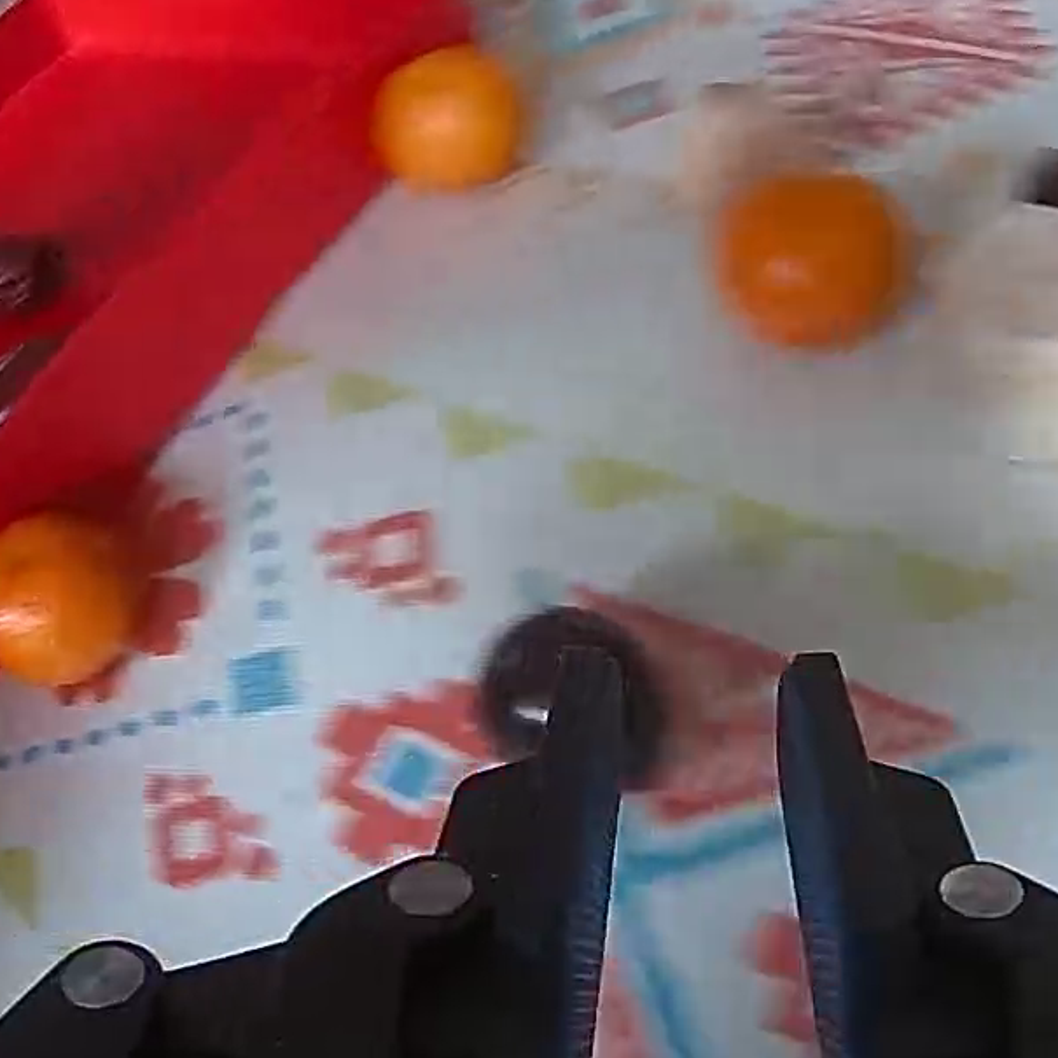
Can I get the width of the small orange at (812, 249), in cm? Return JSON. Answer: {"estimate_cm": 3.3}
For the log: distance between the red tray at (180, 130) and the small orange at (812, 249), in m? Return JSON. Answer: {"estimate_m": 0.226}
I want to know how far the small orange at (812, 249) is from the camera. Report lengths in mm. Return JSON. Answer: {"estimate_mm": 182}
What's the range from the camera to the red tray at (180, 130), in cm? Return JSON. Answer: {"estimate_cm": 30.4}
